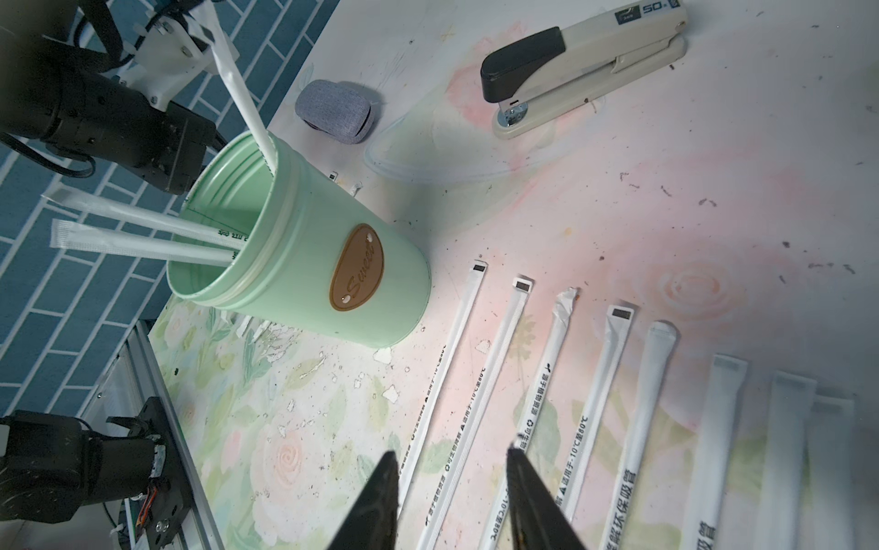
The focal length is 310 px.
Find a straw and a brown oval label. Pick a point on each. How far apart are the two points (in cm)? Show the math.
Straw: pixel (184, 230), depth ~ 19.1 cm
Brown oval label: pixel (358, 273), depth ~ 21.0 cm
Gap in the image plane ~ 10.6 cm
Depth gap = 21.0 - 19.1 = 1.9 cm
Total distance = sqrt(gap in the image plane**2 + depth gap**2) = sqrt(10.6**2 + 1.9**2) = 10.8 cm
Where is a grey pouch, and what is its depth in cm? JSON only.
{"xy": [334, 109], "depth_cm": 40.4}
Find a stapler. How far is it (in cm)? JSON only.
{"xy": [545, 75], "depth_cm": 24.8}
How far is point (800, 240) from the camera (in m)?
0.177
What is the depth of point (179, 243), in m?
0.193
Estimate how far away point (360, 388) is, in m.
0.293
